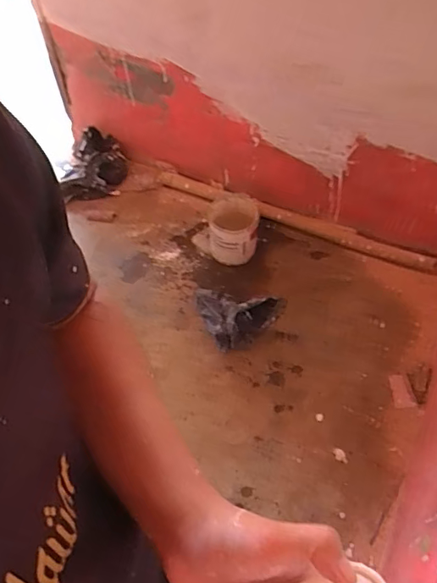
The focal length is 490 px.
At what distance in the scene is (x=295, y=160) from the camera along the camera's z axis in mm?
1838

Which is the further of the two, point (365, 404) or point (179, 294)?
point (179, 294)

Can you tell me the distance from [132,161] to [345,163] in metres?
0.95

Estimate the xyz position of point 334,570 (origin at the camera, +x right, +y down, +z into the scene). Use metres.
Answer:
(0.068, 0.164, 0.275)

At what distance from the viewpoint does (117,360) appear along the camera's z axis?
37.8 centimetres

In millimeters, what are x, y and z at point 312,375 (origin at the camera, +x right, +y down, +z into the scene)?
(318, 285, 1625)

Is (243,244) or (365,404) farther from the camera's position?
(243,244)

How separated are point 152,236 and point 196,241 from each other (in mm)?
175

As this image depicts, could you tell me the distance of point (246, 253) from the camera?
1.87 m

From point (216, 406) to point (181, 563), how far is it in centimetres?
125.8

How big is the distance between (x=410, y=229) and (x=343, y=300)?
14.70 inches

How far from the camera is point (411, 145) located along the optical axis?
5.255 feet

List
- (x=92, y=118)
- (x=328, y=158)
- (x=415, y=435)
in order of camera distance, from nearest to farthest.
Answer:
(x=415, y=435), (x=328, y=158), (x=92, y=118)

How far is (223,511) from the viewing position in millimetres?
319

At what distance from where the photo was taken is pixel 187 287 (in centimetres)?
181.7

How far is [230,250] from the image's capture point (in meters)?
1.86

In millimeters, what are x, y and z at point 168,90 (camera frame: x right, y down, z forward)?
(-190, -763, 1888)

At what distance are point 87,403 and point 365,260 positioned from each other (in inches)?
66.24

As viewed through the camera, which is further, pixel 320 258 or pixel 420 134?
pixel 320 258

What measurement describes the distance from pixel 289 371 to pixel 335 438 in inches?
10.69

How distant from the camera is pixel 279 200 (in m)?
2.04

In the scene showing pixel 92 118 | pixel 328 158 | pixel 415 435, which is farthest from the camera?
pixel 92 118

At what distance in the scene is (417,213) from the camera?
177.1 centimetres
